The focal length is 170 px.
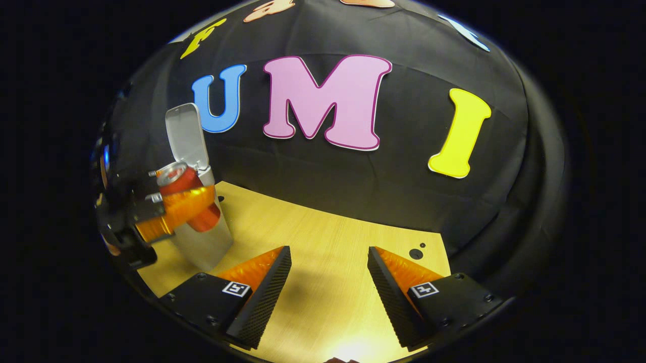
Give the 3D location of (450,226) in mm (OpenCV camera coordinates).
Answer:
(499, 183, 481)

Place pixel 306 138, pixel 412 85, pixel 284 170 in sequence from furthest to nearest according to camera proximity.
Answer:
pixel 284 170 → pixel 306 138 → pixel 412 85

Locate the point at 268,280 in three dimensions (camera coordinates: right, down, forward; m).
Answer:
(-0.037, 0.070, 0.085)

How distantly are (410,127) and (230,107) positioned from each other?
0.587 meters

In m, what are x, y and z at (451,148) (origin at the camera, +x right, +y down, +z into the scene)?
(0.350, -0.117, 0.332)

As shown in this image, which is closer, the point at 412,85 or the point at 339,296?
the point at 412,85

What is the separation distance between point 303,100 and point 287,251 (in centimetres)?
41.4

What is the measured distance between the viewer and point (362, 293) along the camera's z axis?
33.8 centimetres

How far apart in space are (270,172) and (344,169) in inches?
11.38

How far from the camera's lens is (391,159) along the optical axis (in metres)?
0.417

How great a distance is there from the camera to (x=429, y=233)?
21.19 inches

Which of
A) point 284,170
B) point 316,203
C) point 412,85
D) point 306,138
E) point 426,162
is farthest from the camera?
point 316,203

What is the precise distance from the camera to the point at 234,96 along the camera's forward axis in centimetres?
41.7

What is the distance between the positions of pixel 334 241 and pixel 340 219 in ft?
0.412

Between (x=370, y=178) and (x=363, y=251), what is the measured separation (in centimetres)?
26.6

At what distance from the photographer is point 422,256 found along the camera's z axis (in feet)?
1.436

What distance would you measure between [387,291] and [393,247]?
481 millimetres

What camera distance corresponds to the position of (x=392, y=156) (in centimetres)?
41.0

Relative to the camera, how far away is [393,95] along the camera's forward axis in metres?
0.311

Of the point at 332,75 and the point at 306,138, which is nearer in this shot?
the point at 332,75

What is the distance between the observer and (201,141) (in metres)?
0.278

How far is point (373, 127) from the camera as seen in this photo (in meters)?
0.376

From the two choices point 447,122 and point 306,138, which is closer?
point 447,122
